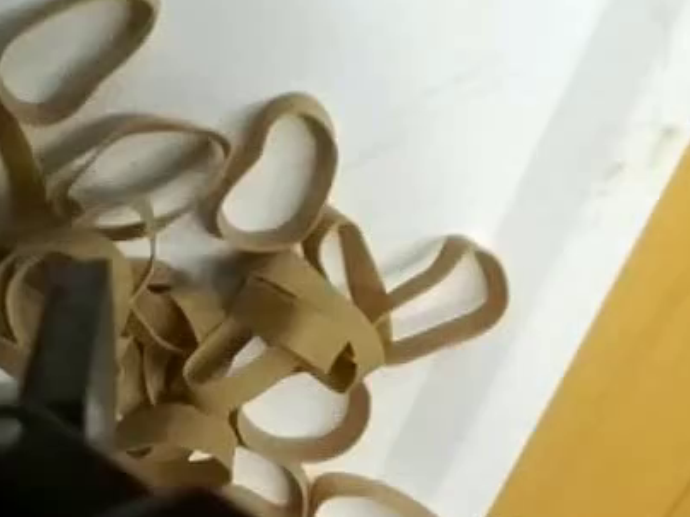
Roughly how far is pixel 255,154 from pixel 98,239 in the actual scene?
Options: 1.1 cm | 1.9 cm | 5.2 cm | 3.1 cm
5.2 cm
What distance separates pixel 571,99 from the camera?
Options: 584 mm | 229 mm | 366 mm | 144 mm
366 mm
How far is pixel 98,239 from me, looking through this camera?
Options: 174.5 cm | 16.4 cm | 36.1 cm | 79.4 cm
36.1 cm
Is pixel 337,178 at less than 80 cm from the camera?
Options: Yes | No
Yes
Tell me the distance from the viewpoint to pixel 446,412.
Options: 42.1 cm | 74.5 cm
42.1 cm
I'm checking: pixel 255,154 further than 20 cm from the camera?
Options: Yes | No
Yes
